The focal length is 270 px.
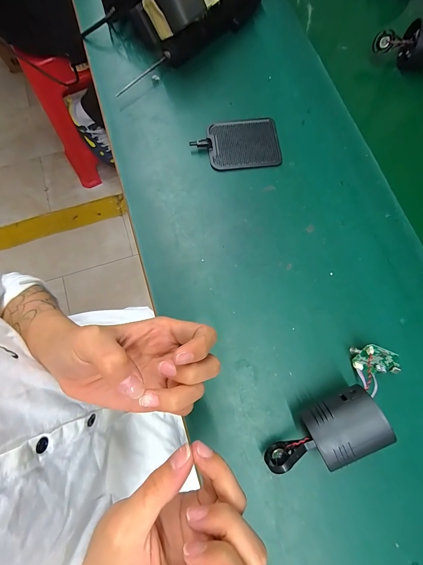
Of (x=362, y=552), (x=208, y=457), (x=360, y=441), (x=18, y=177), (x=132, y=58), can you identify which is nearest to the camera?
(x=208, y=457)

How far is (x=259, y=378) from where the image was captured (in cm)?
30.2

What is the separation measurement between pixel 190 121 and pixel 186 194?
12.0 centimetres

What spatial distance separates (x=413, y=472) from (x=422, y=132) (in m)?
0.59

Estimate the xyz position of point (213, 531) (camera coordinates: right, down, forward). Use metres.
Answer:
(0.001, 0.132, 0.143)

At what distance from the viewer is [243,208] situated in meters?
0.36

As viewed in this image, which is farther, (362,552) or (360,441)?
(362,552)

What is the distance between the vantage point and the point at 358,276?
0.33 meters

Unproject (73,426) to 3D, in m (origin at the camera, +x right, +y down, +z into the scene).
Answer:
(-0.136, 0.142, 0.267)

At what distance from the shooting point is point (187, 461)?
159mm

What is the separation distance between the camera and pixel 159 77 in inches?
16.16

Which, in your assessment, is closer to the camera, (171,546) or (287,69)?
(171,546)

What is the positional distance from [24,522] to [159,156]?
39.8cm

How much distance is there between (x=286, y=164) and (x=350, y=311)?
21.4 centimetres

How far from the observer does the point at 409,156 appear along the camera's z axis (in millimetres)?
575

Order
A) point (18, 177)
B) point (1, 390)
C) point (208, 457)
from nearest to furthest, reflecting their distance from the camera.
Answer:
point (208, 457)
point (1, 390)
point (18, 177)

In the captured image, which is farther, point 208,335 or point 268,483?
point 268,483

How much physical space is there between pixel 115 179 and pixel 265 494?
1277mm

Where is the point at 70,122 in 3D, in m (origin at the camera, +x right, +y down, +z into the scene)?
(-0.516, -0.587, 0.990)

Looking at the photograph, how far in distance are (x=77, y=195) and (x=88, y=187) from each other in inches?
2.72

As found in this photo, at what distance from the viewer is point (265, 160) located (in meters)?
0.37

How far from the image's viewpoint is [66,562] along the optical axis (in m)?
0.23

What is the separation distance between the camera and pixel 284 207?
1.176 ft
